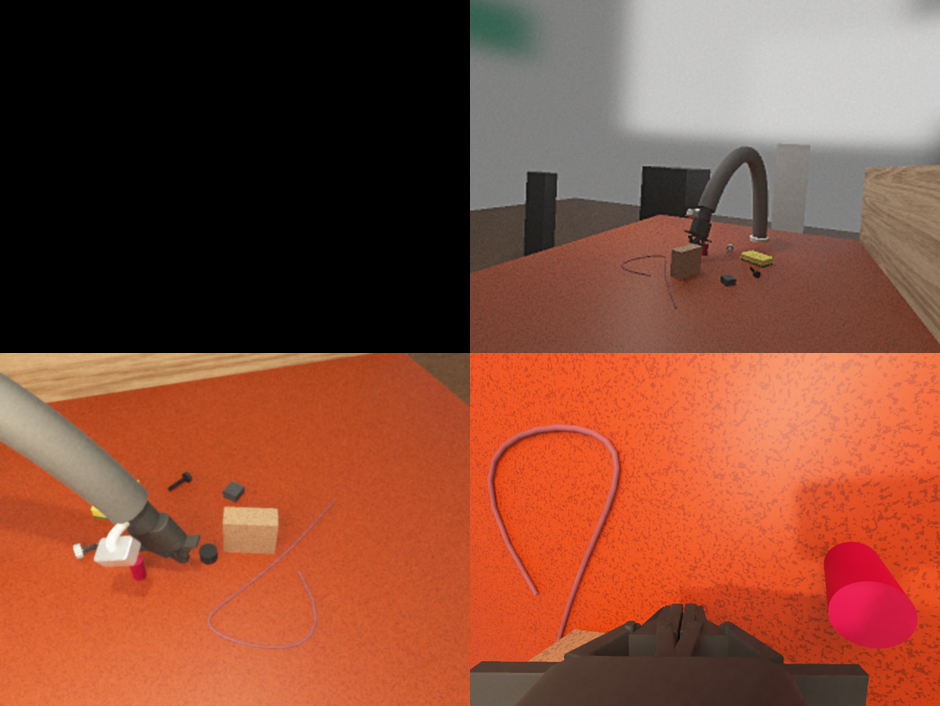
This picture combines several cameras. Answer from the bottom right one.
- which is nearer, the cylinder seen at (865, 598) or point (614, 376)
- the cylinder seen at (865, 598)
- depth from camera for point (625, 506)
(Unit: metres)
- 0.175 metres
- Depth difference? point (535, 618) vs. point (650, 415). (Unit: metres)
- 0.124 metres
